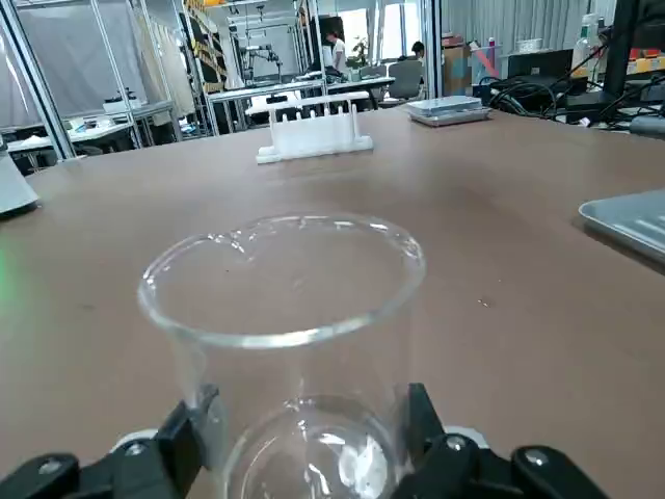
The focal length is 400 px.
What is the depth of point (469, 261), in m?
0.307
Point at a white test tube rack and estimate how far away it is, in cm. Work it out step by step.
Location: (328, 134)
Opposite edges: (306, 99), (313, 156)
Size in the image = √((313 − 306)² + (156 − 99)²) = 57 px
Physical size ≈ 10.5 cm
Depth = focal length × physical size ÷ size in the image = 400 × 10.5 ÷ 57 = 73.7 cm
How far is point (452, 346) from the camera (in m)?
0.221
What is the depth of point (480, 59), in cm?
115.9
